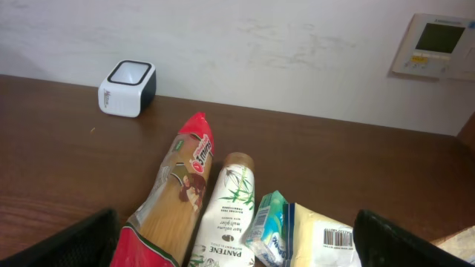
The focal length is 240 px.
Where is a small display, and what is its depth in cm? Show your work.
Pixel: (439, 39)
Endpoints: (421, 35), (457, 40)
Span in the image = √((457 - 421)² + (40 - 35)²) = 36 px
Physical span ≈ 7.8 cm
Distance = focal length · physical span / span in the image = 240 · 7.8 / 36 = 52.0 cm
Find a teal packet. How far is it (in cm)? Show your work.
Pixel: (264, 241)
Endpoints: (251, 227), (283, 229)
Span in the image = √((283 - 251)² + (229 - 227)²) = 32 px
Physical span ≈ 3.4 cm
Distance = focal length · physical span / span in the image = 240 · 3.4 / 32 = 25.5 cm
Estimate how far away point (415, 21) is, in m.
0.51
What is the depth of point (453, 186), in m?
0.43
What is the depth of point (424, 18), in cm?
50.1
